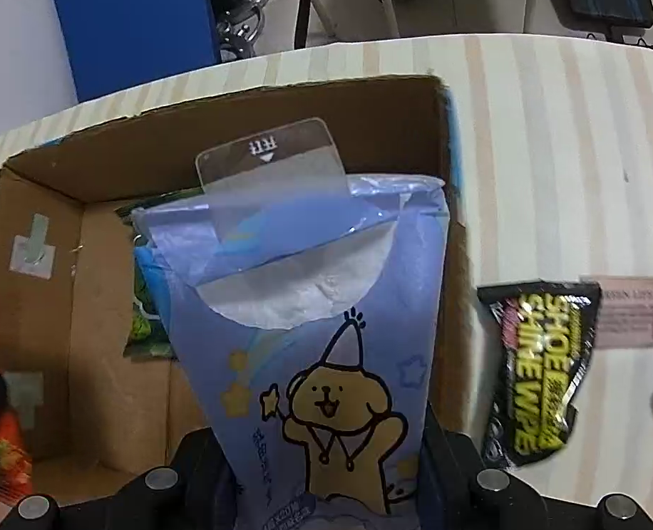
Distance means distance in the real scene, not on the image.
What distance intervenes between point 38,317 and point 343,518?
32.8cm

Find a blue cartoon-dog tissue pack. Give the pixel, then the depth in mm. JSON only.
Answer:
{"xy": [306, 342], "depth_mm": 82}

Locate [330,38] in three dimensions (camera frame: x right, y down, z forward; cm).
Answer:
(1.2, -62.5, 109.8)

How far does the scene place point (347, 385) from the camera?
84 millimetres

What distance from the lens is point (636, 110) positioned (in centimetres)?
25.7

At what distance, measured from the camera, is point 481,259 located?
0.27m

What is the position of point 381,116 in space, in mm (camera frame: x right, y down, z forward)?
(30, -80, 226)

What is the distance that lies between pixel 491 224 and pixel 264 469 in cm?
23.6

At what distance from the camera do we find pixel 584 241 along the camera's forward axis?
258mm

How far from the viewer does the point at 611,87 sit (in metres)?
0.27

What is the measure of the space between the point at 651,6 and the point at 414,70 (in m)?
1.15

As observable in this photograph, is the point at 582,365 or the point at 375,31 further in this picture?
the point at 375,31

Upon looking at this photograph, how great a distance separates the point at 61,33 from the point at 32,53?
8.6cm

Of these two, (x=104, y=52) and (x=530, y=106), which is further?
(x=104, y=52)

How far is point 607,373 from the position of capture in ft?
0.79

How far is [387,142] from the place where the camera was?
0.25m

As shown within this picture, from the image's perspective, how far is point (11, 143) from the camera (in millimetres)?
434

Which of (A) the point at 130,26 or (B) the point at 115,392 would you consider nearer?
(B) the point at 115,392

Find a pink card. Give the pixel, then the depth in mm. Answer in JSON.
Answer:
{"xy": [632, 309], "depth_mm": 242}

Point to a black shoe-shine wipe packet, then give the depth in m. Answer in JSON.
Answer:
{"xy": [540, 368], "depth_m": 0.229}

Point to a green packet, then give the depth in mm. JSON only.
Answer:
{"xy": [140, 327], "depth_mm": 285}
